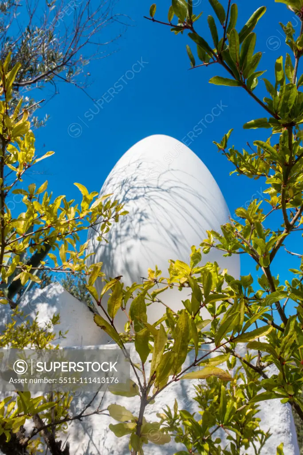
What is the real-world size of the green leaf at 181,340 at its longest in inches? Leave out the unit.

2.5

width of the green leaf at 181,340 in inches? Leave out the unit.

0.6

